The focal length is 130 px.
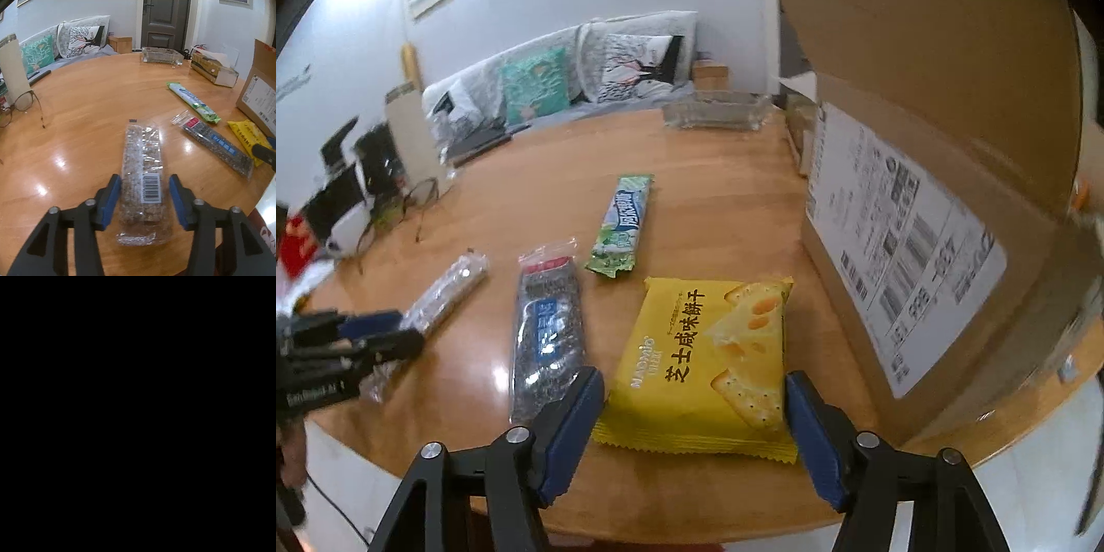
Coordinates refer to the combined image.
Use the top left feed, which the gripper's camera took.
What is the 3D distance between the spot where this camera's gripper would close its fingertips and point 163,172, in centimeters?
2.3

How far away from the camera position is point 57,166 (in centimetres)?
13.7

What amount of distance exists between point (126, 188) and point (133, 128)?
78mm

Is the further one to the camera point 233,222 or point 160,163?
point 160,163

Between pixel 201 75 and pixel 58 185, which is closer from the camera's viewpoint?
pixel 58 185

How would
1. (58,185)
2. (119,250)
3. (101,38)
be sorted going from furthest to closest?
(101,38) > (58,185) > (119,250)

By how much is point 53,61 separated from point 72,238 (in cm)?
154.2

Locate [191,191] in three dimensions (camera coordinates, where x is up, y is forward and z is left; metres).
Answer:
(-0.041, 0.089, -0.041)

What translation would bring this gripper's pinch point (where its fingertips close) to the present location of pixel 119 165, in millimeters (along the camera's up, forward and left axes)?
(10, 14, 27)

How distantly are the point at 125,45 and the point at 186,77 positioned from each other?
0.806 metres

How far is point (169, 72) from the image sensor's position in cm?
35.2

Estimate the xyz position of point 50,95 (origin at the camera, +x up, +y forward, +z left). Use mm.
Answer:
(111, 265, 223)

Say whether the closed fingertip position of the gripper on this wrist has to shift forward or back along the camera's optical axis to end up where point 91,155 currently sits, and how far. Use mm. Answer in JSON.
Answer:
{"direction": "forward", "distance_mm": 21}

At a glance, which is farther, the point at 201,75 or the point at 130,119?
the point at 201,75

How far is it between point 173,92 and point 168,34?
218.8 centimetres

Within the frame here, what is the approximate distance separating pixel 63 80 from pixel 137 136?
1.084 ft

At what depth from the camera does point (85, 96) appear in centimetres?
24.7

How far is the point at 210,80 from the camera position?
335mm

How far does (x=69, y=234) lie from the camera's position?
0.286 feet

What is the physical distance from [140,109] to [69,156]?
131mm

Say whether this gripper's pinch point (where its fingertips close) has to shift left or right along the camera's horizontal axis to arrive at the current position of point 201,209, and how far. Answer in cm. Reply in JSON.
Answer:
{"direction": "right", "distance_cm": 3.3}

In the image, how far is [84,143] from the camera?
0.162m

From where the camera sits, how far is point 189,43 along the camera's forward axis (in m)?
1.708

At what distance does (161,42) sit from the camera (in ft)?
5.675

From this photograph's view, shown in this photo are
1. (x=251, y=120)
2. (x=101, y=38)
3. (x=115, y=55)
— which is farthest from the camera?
(x=101, y=38)

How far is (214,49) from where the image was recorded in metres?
1.436

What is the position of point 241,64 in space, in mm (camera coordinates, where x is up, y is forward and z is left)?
(1038, 1140, -1381)
